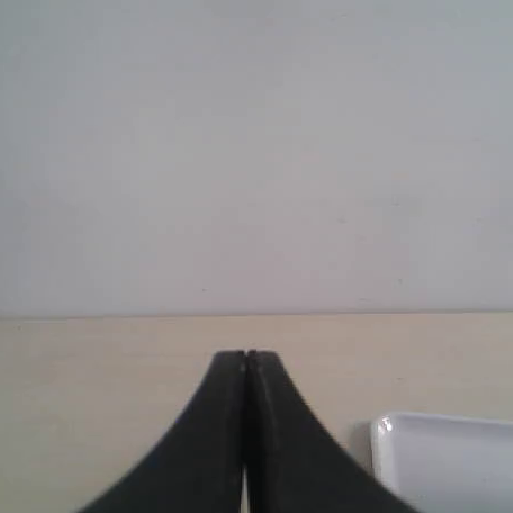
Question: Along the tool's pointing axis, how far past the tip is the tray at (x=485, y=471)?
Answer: 24.8 cm

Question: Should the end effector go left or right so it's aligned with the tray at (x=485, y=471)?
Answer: right

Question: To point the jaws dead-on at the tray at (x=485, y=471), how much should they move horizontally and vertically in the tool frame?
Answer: 18.7 cm to the right, 24.9 cm down

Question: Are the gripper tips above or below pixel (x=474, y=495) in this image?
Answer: above

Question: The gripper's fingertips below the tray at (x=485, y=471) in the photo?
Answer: no

